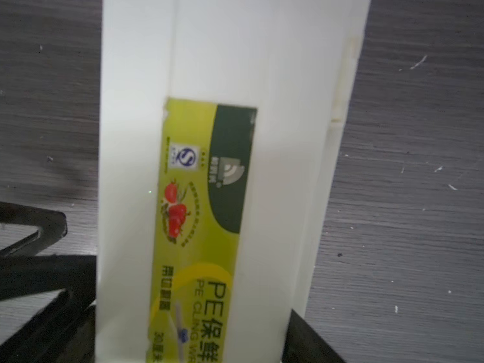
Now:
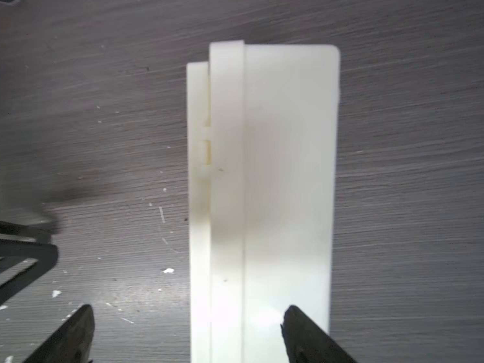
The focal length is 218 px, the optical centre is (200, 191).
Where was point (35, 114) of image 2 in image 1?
hidden
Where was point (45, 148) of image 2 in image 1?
hidden
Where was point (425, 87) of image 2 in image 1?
out of view
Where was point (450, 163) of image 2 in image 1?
out of view
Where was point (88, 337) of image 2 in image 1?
on the gripper
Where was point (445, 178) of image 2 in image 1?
out of view
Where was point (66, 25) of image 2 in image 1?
out of view
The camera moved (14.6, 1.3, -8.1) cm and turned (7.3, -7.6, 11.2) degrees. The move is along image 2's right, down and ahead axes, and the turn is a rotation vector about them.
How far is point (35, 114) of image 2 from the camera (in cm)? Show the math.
In image 1: hidden, so can't triangulate
Depth by eye ~ 24.1 cm
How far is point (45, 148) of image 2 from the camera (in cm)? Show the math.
In image 1: hidden, so can't triangulate
Depth by eye ~ 24.2 cm
